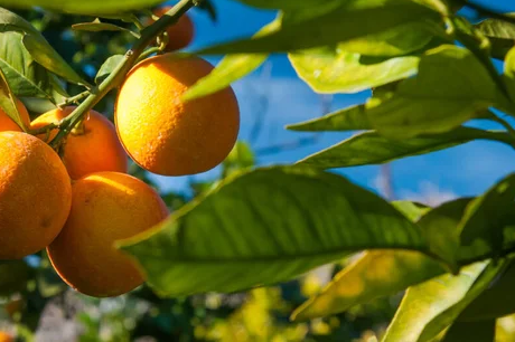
The real width of the green leaf @ (268, 231) is roughly 5 centimeters.
The z-distance from the camera to the green leaf @ (268, 231) is 45 centimeters.
